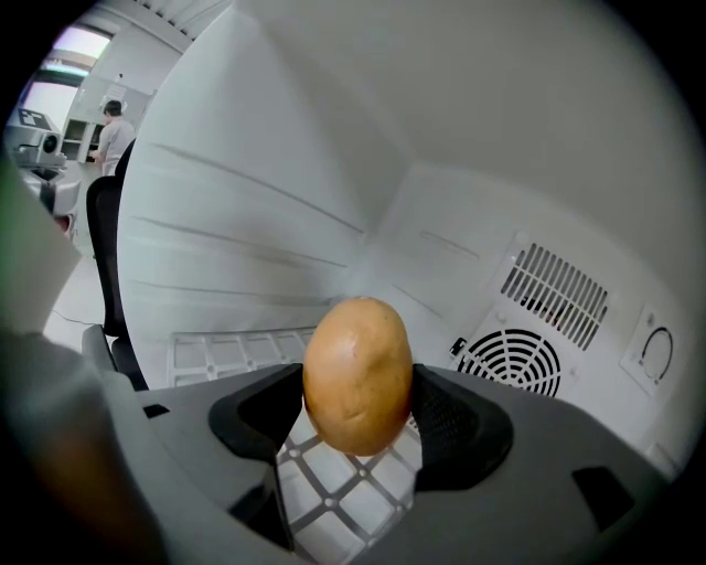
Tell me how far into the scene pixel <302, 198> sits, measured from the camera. About 4.4 in
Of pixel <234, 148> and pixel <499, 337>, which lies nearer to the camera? Pixel <234, 148>
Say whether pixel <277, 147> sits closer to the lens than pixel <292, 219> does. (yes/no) Yes
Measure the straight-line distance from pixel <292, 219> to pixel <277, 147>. About 2.0 in
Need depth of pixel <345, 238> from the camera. About 6.1 in
